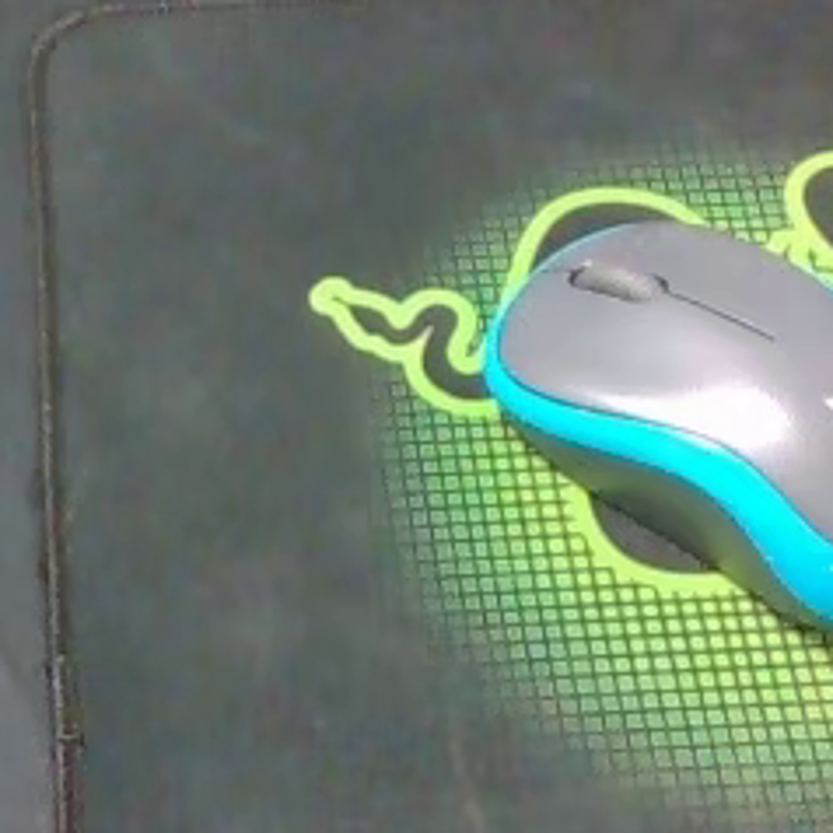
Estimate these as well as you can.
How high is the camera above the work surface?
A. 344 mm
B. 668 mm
A. 344 mm
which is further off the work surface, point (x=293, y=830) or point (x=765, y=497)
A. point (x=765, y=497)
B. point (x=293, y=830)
A. point (x=765, y=497)
